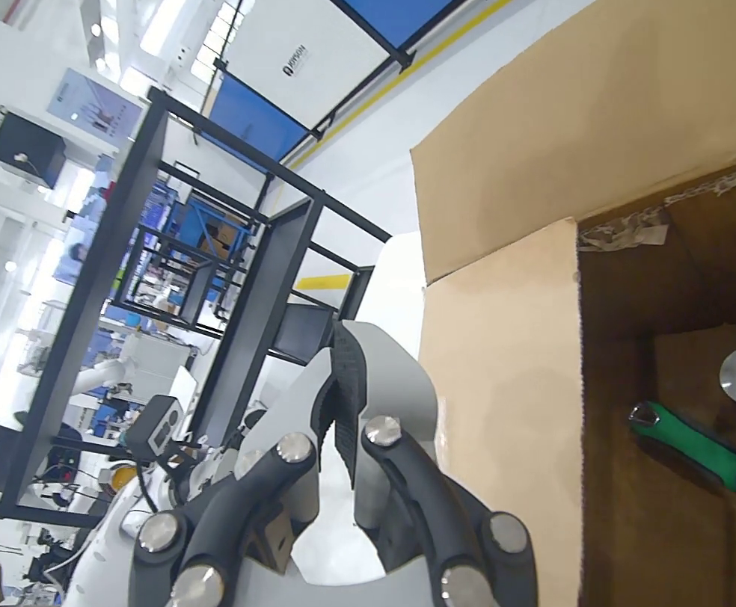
Q: How far away does the open box at <505, 353> sit from the point where this was shot?
[1] 0.44 m
[2] 0.22 m
A: [2] 0.22 m
Q: Work out which of the spot at <523, 408> and the spot at <594, 549> is closer to the camera.
[1] the spot at <594, 549>
[2] the spot at <523, 408>
A: [2] the spot at <523, 408>
Q: For this image, is the spot at <694, 486> less than 0.5 m away from the camera?
[1] Yes
[2] No
A: [1] Yes
